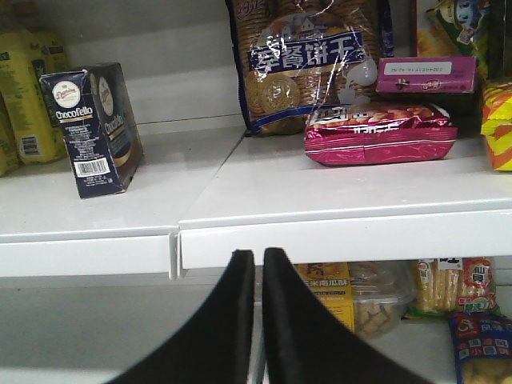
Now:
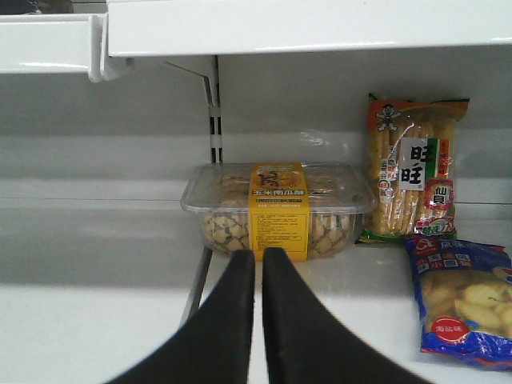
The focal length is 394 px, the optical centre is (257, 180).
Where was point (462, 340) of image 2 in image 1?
out of view
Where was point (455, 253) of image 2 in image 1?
[494, 338]
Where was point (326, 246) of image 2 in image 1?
[372, 327]
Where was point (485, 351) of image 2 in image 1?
out of view
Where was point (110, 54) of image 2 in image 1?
[183, 267]
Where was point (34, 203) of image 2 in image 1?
[116, 282]
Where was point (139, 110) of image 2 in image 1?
hidden
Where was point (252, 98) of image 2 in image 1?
hidden
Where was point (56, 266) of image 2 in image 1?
[140, 349]
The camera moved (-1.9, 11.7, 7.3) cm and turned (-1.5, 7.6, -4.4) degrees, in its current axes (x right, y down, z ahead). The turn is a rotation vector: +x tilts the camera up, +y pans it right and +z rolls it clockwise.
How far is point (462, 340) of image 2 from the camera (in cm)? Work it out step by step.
In image 1: out of view, so can't triangulate
Depth by eye ≈ 34.5 cm
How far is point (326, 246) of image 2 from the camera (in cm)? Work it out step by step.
In image 1: (372, 327)
Lens distortion: small
Without the rotation = (372, 327) rotated by (1.5, -7.6, 4.4) degrees = (306, 318)
Parallax in y = 318 − 246 = 72 px
Pixels from centre = 318 − 180 = 138 px
Depth = (focal length × move down − pixels from centre × move ahead) / parallax = (394 × 11.7 − 138 × 7.3) / 72 = (4609.8 − 1007.4) / 72 = 3602.4 / 72 = 50.0 cm
